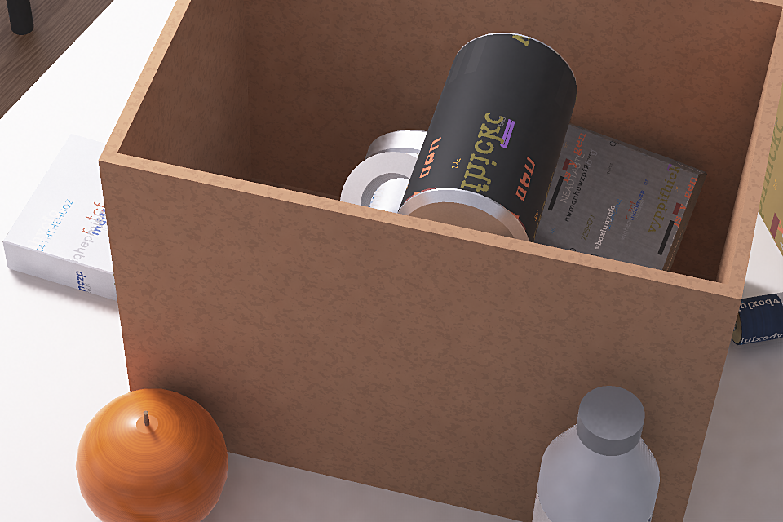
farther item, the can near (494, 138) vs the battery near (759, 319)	The battery
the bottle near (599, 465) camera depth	887 mm
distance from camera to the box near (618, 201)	1061 mm
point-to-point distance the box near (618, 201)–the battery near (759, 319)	112 mm
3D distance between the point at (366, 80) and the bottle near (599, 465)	303 mm
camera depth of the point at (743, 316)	1093 mm
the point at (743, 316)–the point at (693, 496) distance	113 mm
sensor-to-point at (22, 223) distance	1123 mm
